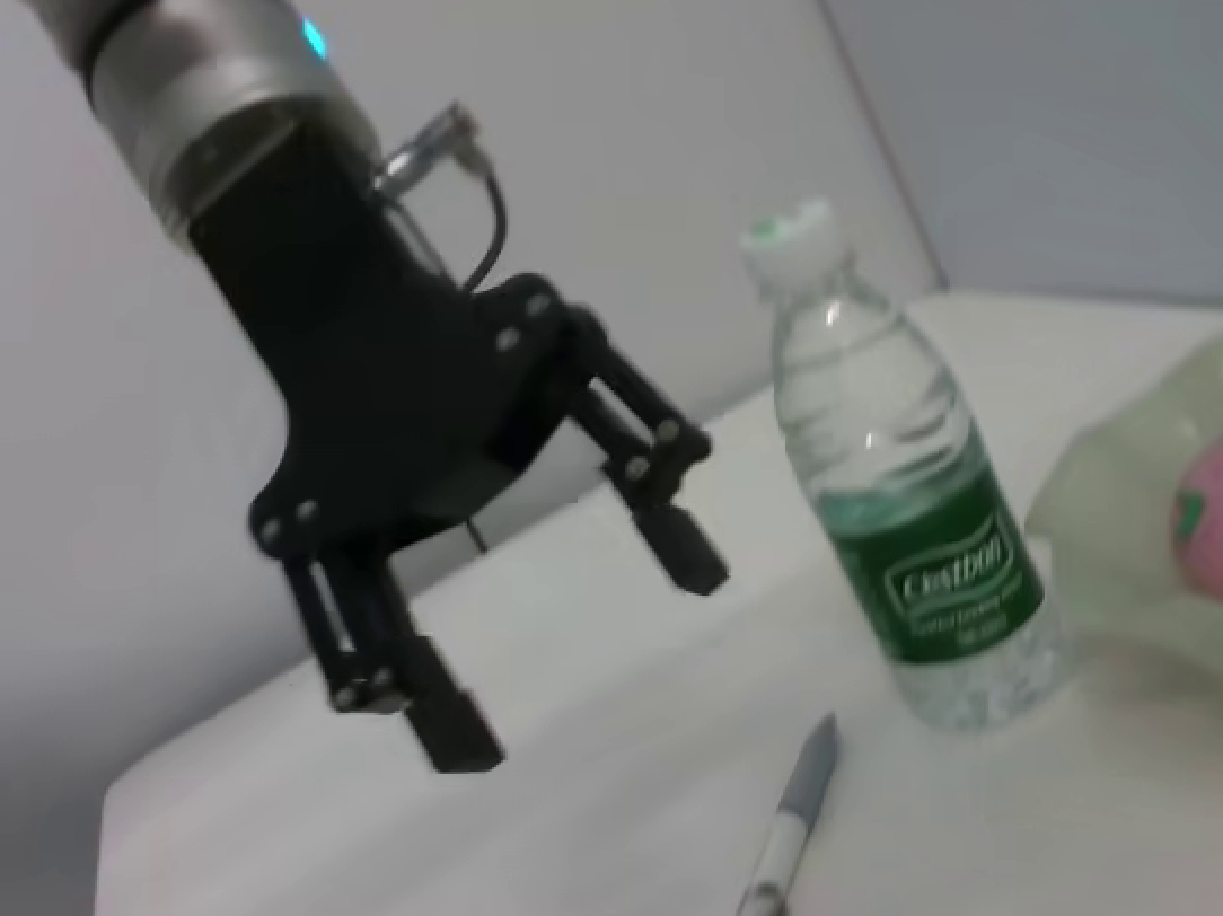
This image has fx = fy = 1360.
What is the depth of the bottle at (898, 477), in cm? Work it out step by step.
Real span ~ 17.9 cm
Edge pixels: (778, 220), (1010, 716)
Span in pixels = sqrt((1010 - 778)**2 + (716 - 220)**2) = 548 px
Distance = focal length * real span / span in pixels = 1360 * 17.9 / 548 = 44.4 cm
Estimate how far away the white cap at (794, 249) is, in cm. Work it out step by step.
Real span ~ 3.0 cm
Edge pixels: (749, 270), (840, 229)
Span in pixels = sqrt((840 - 749)**2 + (270 - 229)**2) = 100 px
Distance = focal length * real span / span in pixels = 1360 * 3.0 / 100 = 40.8 cm
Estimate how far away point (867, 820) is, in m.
0.44
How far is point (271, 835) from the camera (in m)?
0.62
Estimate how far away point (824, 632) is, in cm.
56.3
